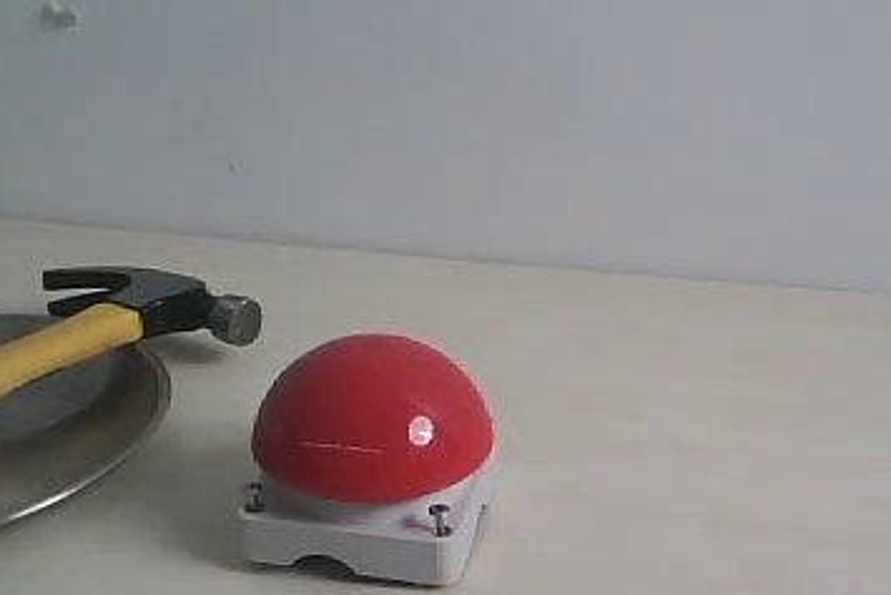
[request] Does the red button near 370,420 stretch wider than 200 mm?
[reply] nope
